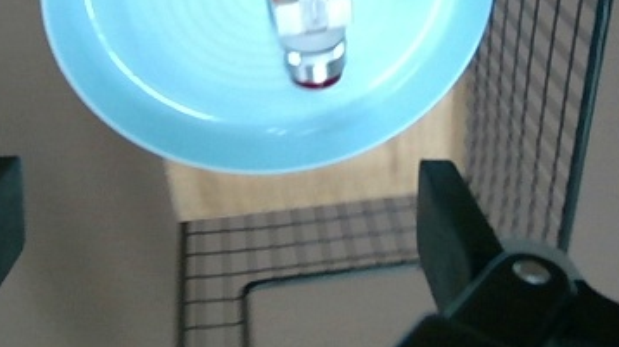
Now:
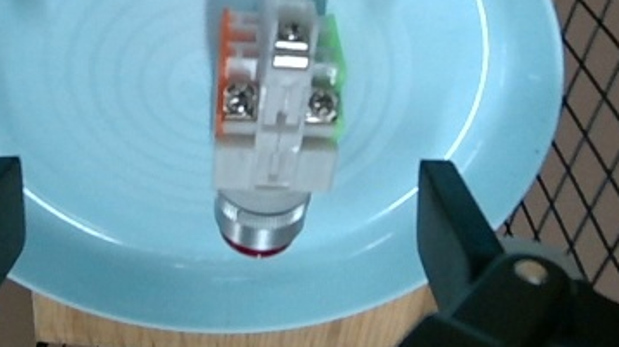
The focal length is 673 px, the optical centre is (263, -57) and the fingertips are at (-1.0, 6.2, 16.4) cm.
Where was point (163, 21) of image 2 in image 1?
out of view
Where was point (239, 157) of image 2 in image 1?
[290, 11]
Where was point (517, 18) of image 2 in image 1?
out of view
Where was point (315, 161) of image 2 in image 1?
[339, 4]
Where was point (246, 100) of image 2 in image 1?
out of view
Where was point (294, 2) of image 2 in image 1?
out of view
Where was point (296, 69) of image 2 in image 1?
out of view
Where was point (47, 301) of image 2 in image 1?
[178, 168]
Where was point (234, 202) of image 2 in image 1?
[295, 49]
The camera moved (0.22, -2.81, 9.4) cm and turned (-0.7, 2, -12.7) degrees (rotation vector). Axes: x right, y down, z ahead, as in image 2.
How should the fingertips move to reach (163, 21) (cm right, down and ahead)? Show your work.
In image 1: out of view, so can't triangulate
Depth by eye: about 18.7 cm
Right of the camera = (x - centre x) * depth / focal length = (163 - 263) * 18.7 / 673 = -2.8 cm
Down from the camera = (y - centre y) * depth / focal length = (21 - (-57)) * 18.7 / 673 = 2.2 cm
From the fingertips = (right, down, depth) - fingertips = (-2.8, 2.2, 18.7) - (-1.0, 6.2, 16.4) = (-1.8, -4.0, 2.3) cm
Between the fingers? no
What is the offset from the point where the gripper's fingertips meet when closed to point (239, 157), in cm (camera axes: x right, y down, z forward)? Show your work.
In image 1: (290, 11)
Lens distortion: small
Without the rotation = (290, 11) rotated by (0.7, -2, 12.7) degrees = (252, 4)
Parallax in y = 4 - 157 = -153 px
Pixels from centre = 4 - (-57) = 61 px
Depth = (focal length * move down - pixels from centre * move ahead) / parallax = (673 * (-2.81) - 61 * 9.4) / (-153) = (-1891.13 - 573.4) / (-153) = -2464.53 / (-153) = 16.1 cm
Right of the camera = (x - centre x) * depth / focal length = (239 - 263) * 16.1 / 673 = -0.6 cm
Down from the camera = (y - centre y) * depth / focal length = (157 - (-57)) * 16.1 / 673 = 5.1 cm
From the fingertips = (right, down, depth) - fingertips = (-0.6, 5.1, 16.1) - (-1.0, 6.2, 16.4) = (0.4, -1.1, -0.3) cm
Between the fingers? maybe
